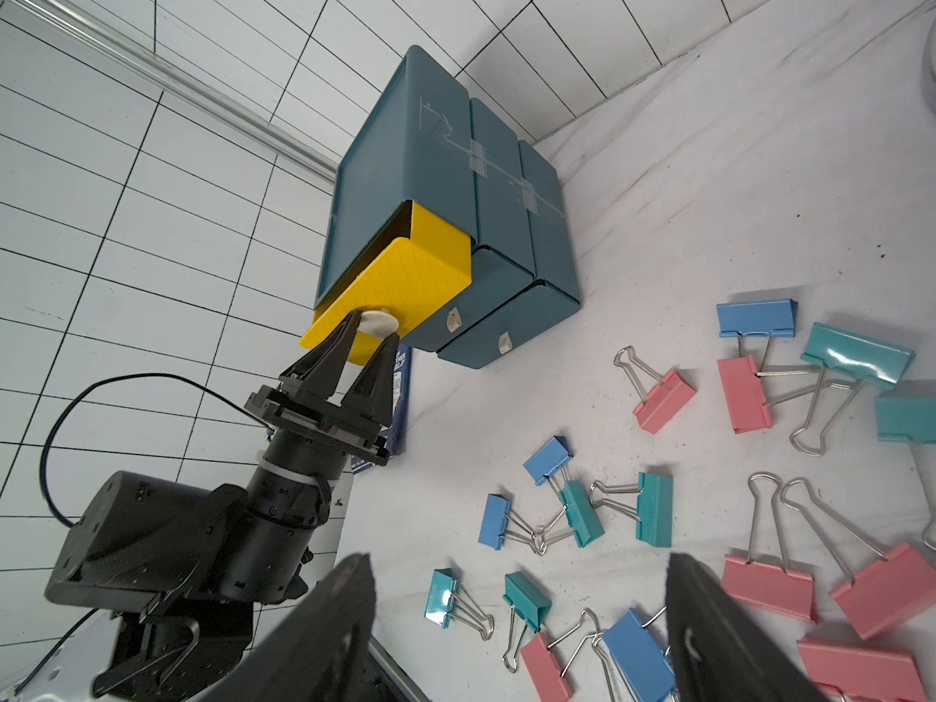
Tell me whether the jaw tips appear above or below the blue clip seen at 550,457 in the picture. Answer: below
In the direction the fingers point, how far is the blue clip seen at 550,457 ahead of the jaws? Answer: 254 millimetres
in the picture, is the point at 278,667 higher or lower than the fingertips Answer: lower
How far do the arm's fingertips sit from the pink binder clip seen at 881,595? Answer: 244 millimetres
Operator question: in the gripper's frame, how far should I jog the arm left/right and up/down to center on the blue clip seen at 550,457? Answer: 30 millimetres right / 184 millimetres down
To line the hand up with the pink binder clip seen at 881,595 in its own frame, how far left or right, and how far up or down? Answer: 199 millimetres right / 120 millimetres down
